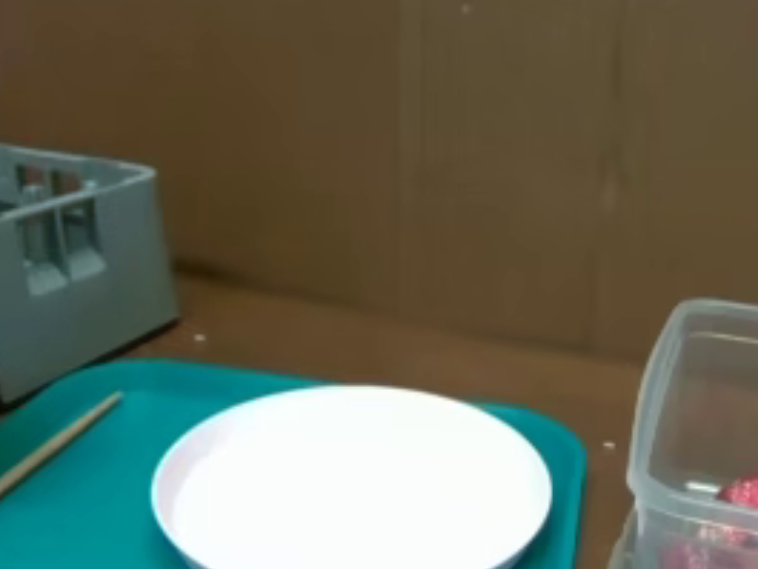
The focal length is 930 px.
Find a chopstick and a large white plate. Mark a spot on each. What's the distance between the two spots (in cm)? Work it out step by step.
Chopstick: at (41, 456), depth ≈ 47.5 cm
Large white plate: at (353, 498), depth ≈ 45.2 cm
Gap across the image ≈ 16.5 cm
Depth gap = 47.5 - 45.2 = 2.3 cm
Distance = √(gap across the image² + depth gap²) = √(16.5² + 2.3²) = 16.7 cm
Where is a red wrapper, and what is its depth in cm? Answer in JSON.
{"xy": [716, 561], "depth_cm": 30.2}
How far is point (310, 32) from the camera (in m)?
0.628
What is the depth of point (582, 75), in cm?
57.7
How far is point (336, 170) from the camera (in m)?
0.662
